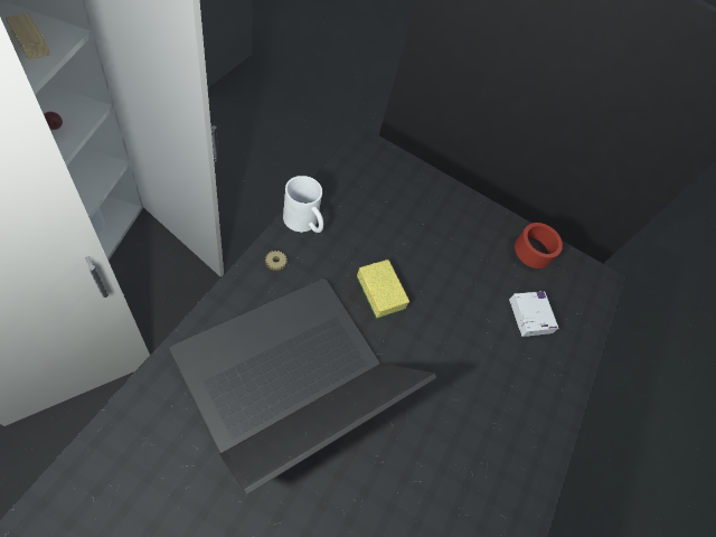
Quick one: depth of the gear @ (276, 256)? (in millimetres) Answer: roughly 1052 millimetres
Quick one: depth of the laptop @ (286, 382)? (in millimetres) Answer: roughly 921 millimetres
Quick one: depth of the spot at (318, 291)? (in millimetres) Answer: roughly 1024 millimetres
Quick one: depth of the spot at (324, 248)? (in millimetres) Answer: roughly 1092 millimetres
